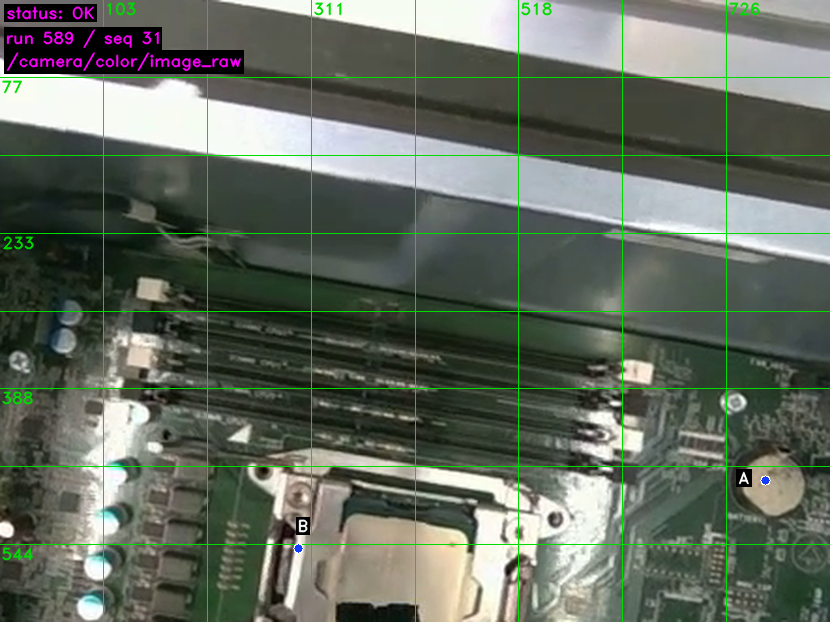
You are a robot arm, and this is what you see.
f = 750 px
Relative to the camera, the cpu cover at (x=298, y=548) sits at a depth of 228 millimeters.
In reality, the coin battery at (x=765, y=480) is 23 millimeters wide.
